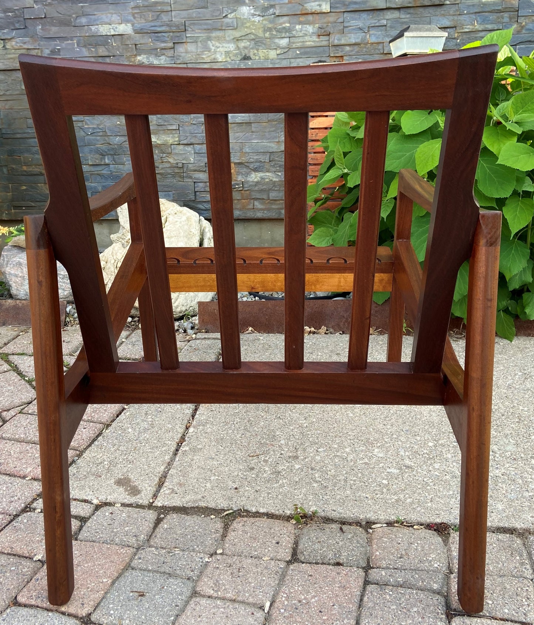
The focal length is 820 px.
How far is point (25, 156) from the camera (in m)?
3.72
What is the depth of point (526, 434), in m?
1.73
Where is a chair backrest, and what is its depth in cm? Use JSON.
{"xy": [259, 94], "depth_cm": 108.0}
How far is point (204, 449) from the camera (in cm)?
170.4
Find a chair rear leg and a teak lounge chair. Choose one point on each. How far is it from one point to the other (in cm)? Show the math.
Chair rear leg: pixel (476, 410), depth ≈ 116.6 cm
Teak lounge chair: pixel (230, 264), depth ≈ 121.2 cm
Gap across the image ≈ 41.1 cm
Depth gap = 121.2 - 116.6 = 4.6 cm
Total distance = sqrt(gap across the image^2 + depth gap^2) = sqrt(41.1^2 + 4.6^2) = 41.4 cm
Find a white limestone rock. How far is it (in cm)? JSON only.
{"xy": [173, 237], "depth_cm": 293.7}
